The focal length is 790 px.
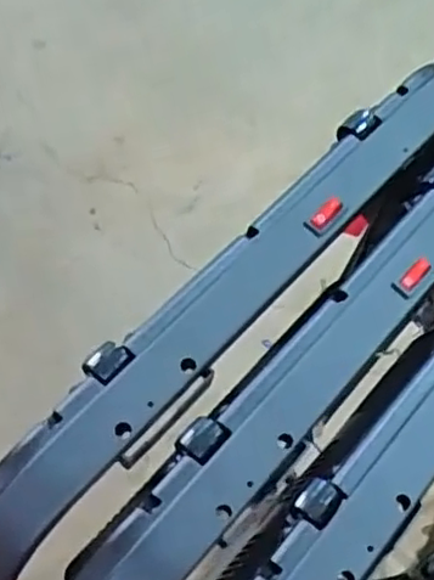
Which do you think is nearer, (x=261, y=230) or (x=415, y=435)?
(x=415, y=435)

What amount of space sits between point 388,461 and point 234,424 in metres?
0.083

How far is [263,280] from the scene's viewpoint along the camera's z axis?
0.460 m

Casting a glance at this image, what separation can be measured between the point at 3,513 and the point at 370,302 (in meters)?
0.229

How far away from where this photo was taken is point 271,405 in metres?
0.412

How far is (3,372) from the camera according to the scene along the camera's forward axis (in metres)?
1.516

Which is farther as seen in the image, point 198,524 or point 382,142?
point 382,142

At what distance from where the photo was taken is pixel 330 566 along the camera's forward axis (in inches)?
14.33

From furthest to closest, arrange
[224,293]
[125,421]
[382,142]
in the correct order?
[382,142], [224,293], [125,421]

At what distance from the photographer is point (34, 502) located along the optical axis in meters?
0.396

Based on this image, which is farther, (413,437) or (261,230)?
(261,230)

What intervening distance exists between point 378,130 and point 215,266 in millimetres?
149

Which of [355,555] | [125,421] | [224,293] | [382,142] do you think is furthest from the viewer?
[382,142]

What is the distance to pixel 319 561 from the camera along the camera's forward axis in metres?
0.365

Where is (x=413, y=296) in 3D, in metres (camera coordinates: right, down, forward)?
(0.114, 0.003, 0.453)

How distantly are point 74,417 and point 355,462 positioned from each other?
147mm

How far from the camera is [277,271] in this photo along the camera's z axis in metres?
0.464

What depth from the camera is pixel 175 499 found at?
0.384m

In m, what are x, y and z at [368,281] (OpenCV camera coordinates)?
(0.088, -0.005, 0.458)

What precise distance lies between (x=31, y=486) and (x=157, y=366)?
0.090 meters

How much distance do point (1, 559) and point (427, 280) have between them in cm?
28.0

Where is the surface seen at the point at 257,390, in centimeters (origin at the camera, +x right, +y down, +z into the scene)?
(2.1, 5.4, 41.8)

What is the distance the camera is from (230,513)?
38.3cm
